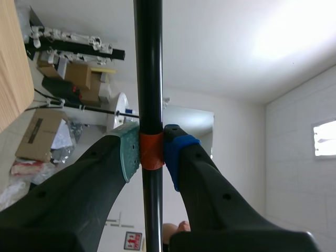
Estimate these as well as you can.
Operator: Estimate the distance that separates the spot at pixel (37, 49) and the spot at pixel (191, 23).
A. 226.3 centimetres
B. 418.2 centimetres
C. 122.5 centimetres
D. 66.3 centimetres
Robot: C. 122.5 centimetres
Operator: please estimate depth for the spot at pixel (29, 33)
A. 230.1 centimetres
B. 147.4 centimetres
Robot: B. 147.4 centimetres
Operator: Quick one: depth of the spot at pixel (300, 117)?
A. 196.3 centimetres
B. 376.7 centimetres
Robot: A. 196.3 centimetres
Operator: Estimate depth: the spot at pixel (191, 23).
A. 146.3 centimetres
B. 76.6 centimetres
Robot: A. 146.3 centimetres
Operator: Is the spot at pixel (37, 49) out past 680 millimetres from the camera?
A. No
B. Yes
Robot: B. Yes
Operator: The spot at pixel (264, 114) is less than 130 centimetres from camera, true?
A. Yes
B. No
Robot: B. No
